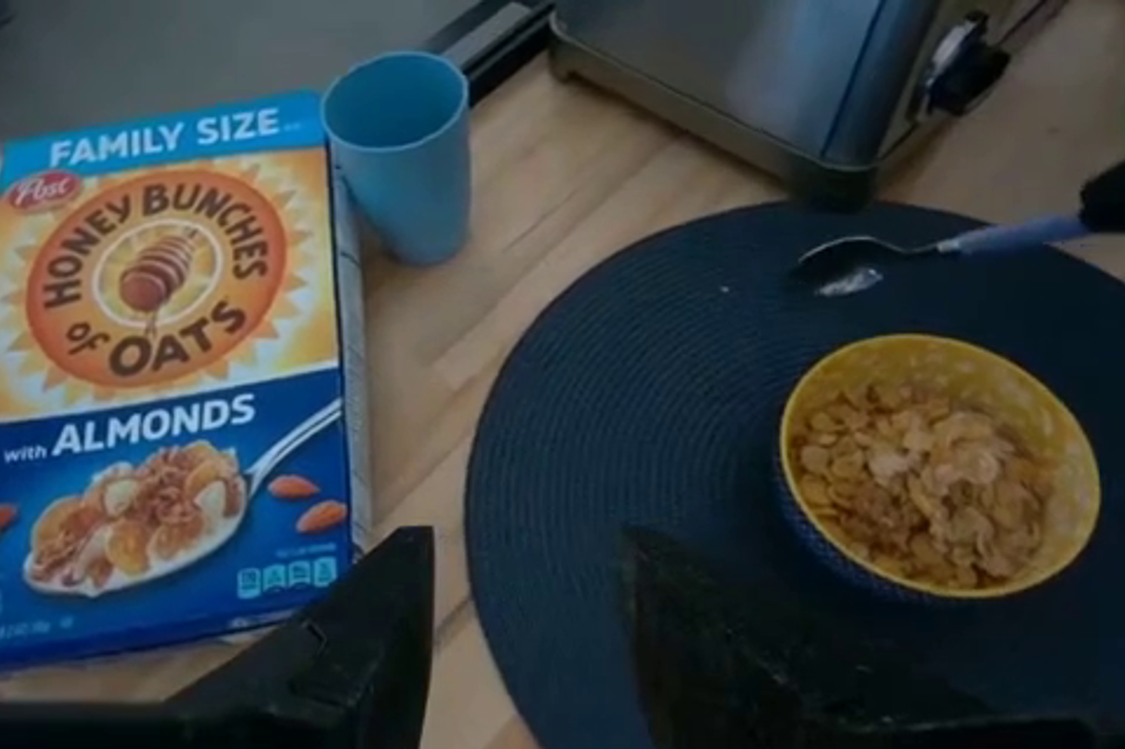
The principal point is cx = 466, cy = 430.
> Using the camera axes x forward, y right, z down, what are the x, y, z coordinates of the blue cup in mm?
(429, -37, -188)
